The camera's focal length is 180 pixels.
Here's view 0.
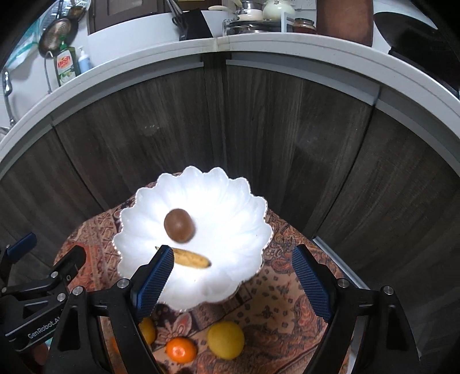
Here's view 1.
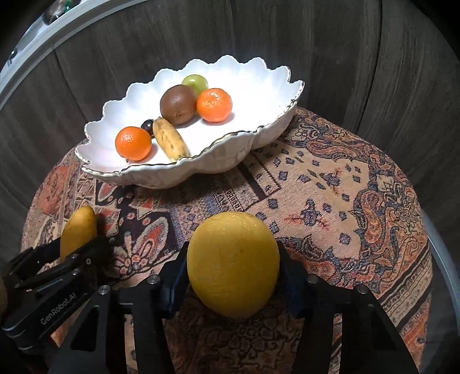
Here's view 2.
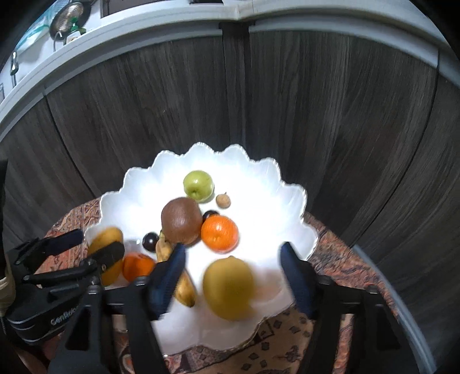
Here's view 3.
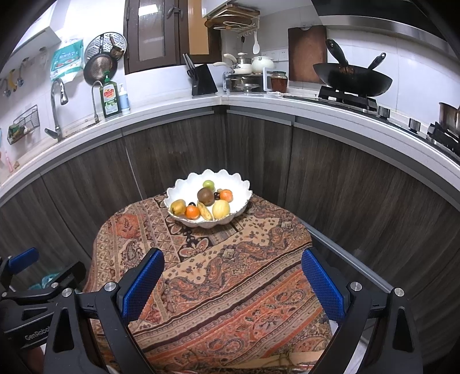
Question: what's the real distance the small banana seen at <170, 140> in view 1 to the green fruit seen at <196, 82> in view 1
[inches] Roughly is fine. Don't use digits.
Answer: Six inches.

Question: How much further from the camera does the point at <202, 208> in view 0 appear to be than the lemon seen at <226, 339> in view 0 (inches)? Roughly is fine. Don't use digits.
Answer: Eight inches.

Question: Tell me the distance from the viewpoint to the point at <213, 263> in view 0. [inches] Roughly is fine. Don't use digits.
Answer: Twelve inches.

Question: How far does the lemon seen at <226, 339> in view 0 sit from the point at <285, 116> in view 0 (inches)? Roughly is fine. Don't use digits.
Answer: Fifteen inches.

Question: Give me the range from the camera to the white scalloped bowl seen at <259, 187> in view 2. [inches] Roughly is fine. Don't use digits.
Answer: Ten inches.

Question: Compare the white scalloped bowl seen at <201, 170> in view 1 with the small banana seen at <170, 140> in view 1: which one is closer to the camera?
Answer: The white scalloped bowl.

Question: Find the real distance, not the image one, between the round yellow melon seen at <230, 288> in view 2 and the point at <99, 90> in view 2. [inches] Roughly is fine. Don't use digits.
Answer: Sixteen inches.

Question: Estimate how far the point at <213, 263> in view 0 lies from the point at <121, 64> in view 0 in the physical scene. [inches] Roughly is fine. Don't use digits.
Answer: Seventeen inches.

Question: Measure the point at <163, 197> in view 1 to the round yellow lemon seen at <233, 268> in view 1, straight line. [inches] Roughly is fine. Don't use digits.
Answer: Five inches.

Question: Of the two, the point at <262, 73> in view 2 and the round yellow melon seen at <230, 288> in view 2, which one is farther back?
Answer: The point at <262, 73> in view 2.

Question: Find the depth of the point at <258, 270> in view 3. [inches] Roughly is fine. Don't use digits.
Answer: Sixteen inches.

